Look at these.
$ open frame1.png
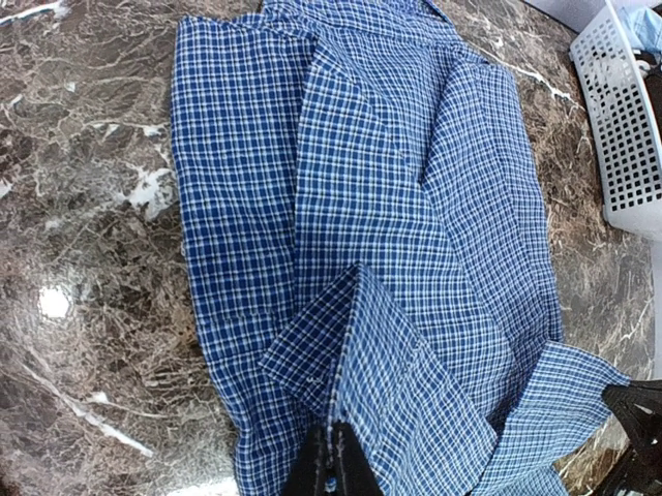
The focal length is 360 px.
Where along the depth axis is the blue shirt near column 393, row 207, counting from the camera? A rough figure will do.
200 mm
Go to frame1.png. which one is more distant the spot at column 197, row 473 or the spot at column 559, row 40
the spot at column 559, row 40
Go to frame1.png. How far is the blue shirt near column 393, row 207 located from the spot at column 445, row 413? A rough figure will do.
125 mm
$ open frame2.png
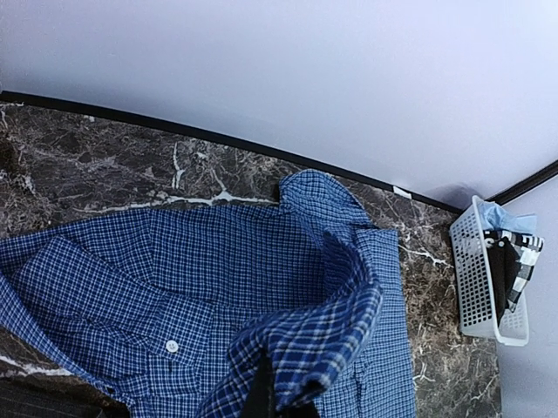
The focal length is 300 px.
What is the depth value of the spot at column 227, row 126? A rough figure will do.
432 mm
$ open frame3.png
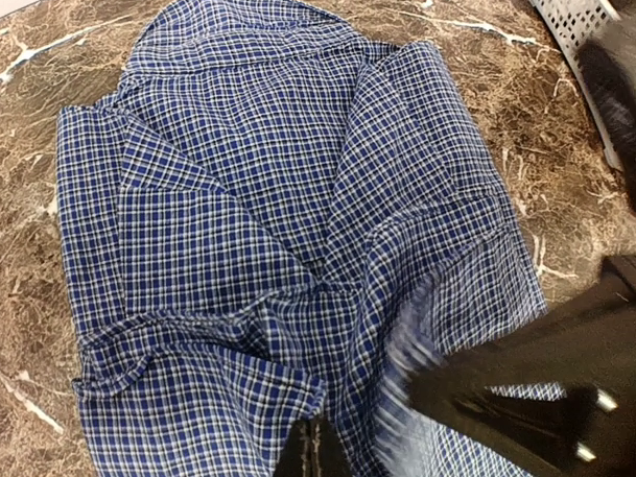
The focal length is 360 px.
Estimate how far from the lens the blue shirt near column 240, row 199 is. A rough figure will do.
201 mm
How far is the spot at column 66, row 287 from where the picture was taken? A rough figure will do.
173 mm
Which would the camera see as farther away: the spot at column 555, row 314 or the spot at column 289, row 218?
the spot at column 289, row 218
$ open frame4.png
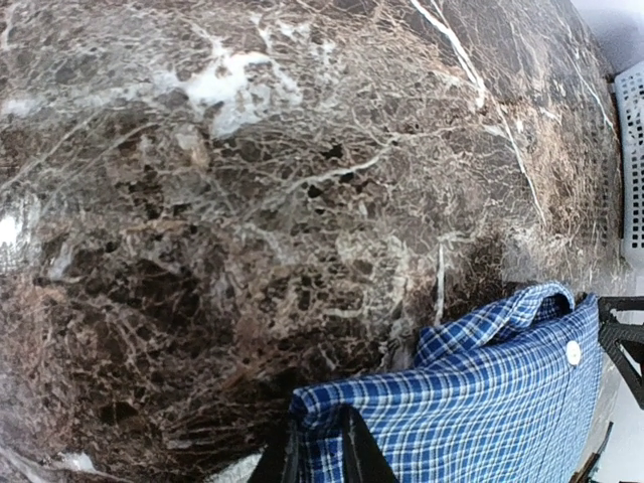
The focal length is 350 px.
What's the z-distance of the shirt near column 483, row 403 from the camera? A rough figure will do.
102 mm
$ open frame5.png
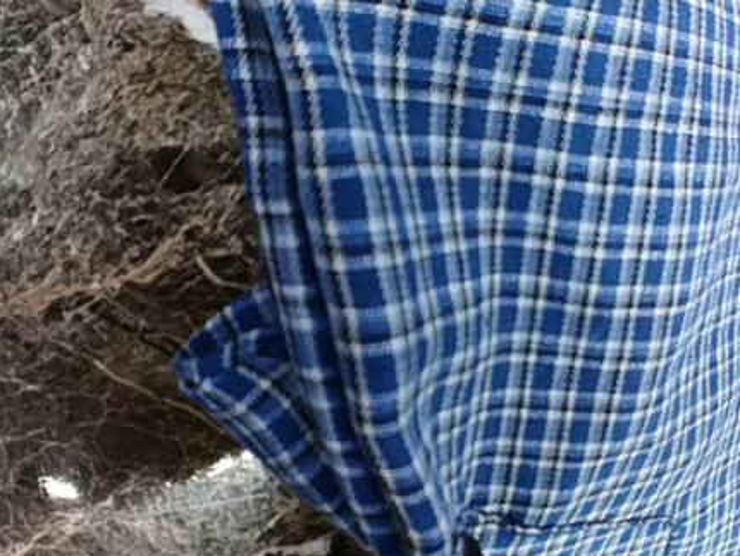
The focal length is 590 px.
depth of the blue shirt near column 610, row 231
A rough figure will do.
78 mm
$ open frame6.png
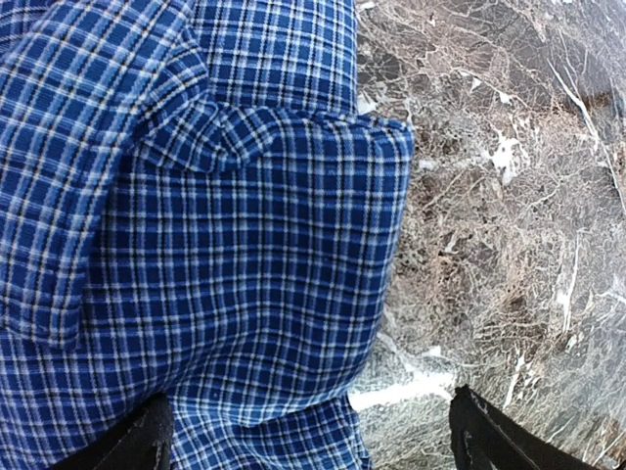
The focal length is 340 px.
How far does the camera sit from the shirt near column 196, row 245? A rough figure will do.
86 mm
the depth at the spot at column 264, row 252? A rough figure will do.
95 mm
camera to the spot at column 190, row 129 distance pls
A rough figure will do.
79 mm
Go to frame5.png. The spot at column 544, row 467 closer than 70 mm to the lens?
no
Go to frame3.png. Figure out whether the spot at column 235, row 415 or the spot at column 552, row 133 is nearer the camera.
the spot at column 235, row 415
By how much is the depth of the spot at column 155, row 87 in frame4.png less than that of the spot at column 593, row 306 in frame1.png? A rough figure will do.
247 mm
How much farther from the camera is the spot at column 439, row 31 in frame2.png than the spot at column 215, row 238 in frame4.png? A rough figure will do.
206 mm
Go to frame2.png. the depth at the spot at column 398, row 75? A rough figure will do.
363 mm
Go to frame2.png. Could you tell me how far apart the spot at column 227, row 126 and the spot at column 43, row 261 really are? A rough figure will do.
310 mm
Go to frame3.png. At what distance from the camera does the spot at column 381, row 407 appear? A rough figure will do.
147 mm
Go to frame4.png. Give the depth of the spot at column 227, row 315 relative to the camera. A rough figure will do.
87 mm
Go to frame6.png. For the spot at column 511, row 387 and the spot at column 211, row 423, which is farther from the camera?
the spot at column 511, row 387
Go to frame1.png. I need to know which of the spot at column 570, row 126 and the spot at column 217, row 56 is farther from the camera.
the spot at column 570, row 126
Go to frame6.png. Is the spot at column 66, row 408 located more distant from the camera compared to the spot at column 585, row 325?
no
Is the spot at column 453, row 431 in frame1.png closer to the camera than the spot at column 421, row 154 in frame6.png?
no
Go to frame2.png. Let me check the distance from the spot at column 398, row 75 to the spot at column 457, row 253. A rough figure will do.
462 mm
